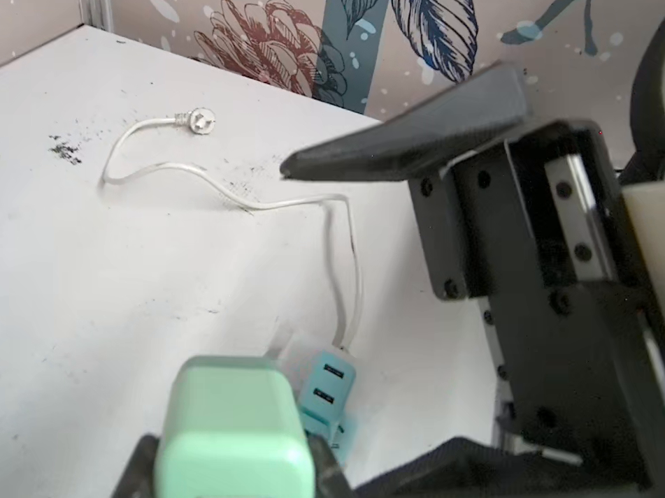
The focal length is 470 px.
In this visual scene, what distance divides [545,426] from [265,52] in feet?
2.160

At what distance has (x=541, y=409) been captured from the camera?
190 millimetres

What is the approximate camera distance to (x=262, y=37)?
0.703 meters

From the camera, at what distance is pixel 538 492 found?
156mm

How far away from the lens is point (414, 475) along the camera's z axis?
0.172 meters

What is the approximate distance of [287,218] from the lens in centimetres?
50.2

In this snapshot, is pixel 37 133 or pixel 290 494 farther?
pixel 37 133

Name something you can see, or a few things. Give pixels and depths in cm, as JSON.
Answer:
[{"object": "green plug", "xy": [233, 433], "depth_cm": 7.8}]

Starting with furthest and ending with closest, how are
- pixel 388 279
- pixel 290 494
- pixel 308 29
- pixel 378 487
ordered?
pixel 308 29, pixel 388 279, pixel 378 487, pixel 290 494

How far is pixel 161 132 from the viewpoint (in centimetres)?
55.7

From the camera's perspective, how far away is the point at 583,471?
0.170m

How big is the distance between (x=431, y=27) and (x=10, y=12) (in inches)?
24.32

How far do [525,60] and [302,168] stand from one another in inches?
22.41

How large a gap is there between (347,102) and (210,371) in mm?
682

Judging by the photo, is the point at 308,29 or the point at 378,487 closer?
the point at 378,487

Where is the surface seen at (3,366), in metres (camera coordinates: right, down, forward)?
(-0.252, 0.086, 0.329)

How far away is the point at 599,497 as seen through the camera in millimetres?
152

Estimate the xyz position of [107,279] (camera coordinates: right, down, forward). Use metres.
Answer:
(-0.205, 0.027, 0.401)
